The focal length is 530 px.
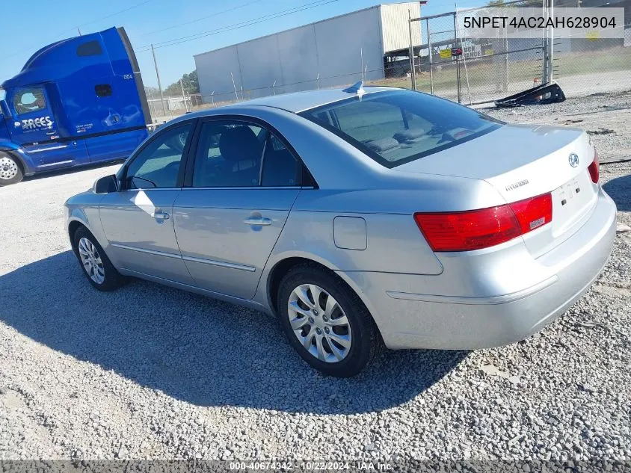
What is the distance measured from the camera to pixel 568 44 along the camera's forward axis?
88.3ft

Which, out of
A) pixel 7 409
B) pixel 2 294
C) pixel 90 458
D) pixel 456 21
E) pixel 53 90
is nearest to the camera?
pixel 90 458

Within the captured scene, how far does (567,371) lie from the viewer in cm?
285

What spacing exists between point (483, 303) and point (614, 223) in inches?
48.1

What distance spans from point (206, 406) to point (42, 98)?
14.0 metres

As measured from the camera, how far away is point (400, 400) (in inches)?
112

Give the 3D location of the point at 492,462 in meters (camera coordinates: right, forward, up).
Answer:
(0.78, 2.33, -1.00)

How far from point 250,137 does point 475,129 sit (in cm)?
145

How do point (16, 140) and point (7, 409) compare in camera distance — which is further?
point (16, 140)

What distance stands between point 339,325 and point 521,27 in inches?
866

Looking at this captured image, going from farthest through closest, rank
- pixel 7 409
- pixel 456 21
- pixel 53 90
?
pixel 456 21 > pixel 53 90 > pixel 7 409

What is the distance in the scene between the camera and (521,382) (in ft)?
9.27

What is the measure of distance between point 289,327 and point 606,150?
20.9 feet

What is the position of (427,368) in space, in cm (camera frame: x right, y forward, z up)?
(66, 311, -78)

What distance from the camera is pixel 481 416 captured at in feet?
8.61

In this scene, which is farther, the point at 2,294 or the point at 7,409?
the point at 2,294

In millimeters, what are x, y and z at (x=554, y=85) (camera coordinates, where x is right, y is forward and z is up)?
(6613, 14552, 4181)

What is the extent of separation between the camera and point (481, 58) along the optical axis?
1610cm

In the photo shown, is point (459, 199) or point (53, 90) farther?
point (53, 90)

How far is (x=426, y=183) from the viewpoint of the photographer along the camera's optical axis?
250cm

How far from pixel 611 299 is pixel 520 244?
1.53m

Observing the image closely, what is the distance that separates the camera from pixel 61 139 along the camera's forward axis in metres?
14.7

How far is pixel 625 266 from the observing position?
3923 millimetres
